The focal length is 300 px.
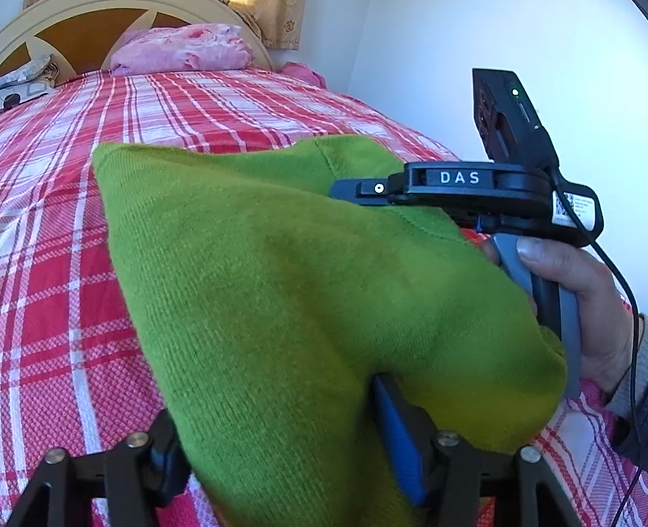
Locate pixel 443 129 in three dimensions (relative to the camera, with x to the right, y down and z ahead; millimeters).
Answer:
(630, -707, 1384)

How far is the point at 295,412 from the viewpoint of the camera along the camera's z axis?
0.261 feet

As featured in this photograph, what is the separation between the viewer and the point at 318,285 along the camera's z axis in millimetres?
120

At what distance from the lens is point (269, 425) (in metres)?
0.075

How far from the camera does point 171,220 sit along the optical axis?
0.363 feet

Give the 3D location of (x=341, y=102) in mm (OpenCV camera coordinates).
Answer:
(53, -416, 699)

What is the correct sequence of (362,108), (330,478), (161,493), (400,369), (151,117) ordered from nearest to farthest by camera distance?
(161,493)
(330,478)
(400,369)
(151,117)
(362,108)

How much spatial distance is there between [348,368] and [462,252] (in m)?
0.104

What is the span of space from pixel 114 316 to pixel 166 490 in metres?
0.104

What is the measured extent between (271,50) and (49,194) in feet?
5.527

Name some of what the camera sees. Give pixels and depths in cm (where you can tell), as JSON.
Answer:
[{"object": "small green knitted sweater", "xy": [281, 281], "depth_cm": 10.8}, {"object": "pink pillow", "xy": [188, 53], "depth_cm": 84.4}, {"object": "white wall", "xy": [499, 24]}, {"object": "red plaid bedspread", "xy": [14, 281]}]

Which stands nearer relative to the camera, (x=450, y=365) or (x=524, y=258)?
(x=450, y=365)

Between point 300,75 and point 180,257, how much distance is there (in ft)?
5.284

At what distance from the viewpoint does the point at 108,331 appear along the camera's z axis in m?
0.118

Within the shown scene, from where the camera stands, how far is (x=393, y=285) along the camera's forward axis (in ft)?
0.442

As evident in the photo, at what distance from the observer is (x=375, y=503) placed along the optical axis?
76 mm

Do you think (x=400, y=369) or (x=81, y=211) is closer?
(x=400, y=369)

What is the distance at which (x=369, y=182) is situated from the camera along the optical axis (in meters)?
0.189
